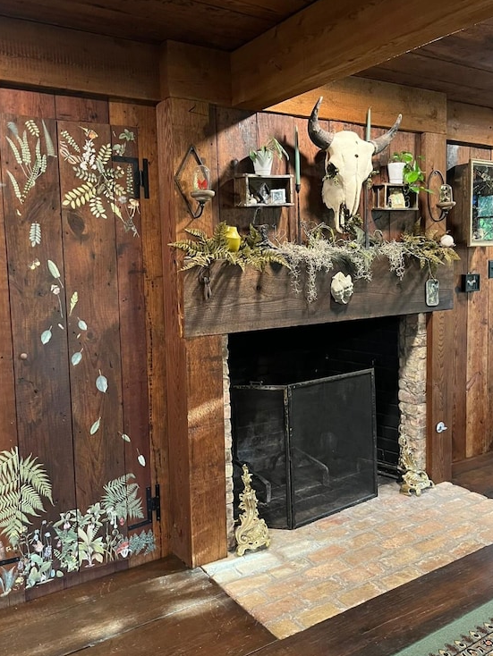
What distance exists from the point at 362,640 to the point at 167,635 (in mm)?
703

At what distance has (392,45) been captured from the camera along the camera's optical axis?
6.05ft

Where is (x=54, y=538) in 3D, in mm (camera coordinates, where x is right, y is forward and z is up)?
(-805, 2342, -881)

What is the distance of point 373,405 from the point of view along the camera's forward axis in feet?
10.3

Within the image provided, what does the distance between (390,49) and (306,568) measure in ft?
6.92

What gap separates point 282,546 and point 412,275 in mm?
1562

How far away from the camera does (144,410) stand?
2534 mm

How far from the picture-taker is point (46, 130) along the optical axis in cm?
221

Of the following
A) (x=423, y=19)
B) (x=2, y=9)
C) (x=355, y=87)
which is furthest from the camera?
(x=355, y=87)

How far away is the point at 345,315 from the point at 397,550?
3.71 ft

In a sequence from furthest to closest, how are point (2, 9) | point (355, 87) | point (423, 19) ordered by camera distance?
1. point (355, 87)
2. point (2, 9)
3. point (423, 19)

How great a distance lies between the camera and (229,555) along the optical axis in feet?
8.53

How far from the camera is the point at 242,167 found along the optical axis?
260 centimetres

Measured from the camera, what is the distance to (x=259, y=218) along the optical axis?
105 inches

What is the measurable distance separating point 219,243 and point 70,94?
0.86 meters

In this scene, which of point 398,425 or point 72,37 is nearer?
point 72,37

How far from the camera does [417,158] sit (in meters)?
3.24

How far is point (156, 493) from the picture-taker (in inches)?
102

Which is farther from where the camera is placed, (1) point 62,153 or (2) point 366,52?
(1) point 62,153

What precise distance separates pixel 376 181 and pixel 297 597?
212 centimetres

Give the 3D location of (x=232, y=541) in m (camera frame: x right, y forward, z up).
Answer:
(-0.07, 2.64, -1.00)

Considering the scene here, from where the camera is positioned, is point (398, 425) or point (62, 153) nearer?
point (62, 153)

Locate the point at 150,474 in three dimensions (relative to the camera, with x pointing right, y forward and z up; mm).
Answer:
(-439, 2566, -670)
